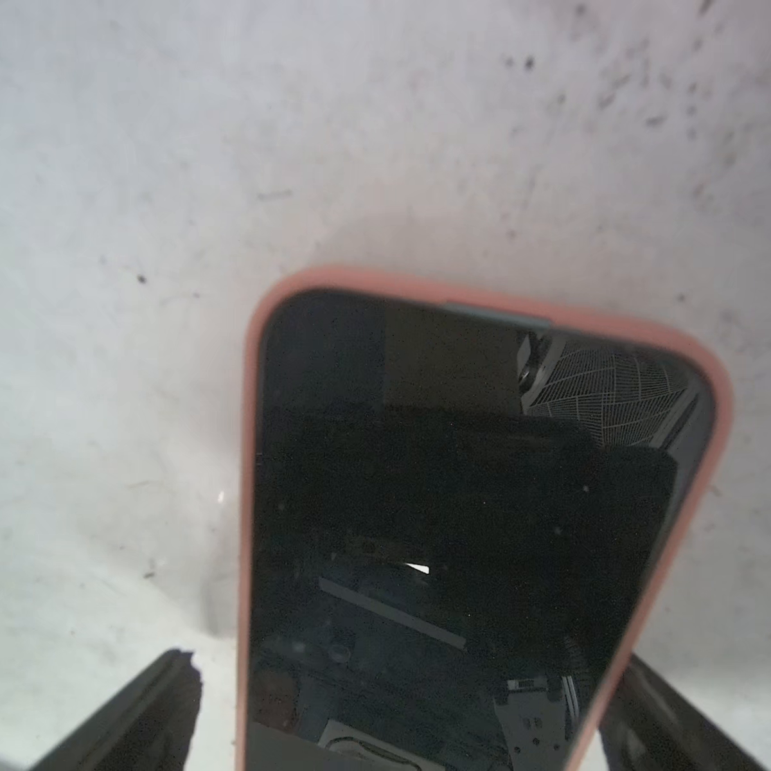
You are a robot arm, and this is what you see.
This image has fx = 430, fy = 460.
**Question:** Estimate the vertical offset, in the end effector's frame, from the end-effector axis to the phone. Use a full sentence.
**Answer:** The up/down move of the end effector in its own frame that lines it up with the phone is 1.5 inches up.

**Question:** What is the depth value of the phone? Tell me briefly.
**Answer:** Measured from the camera, the phone is 3.1 inches away.

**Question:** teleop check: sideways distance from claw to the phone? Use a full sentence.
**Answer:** Laterally, the phone lies away from the gripper tips by 0.4 inches right.

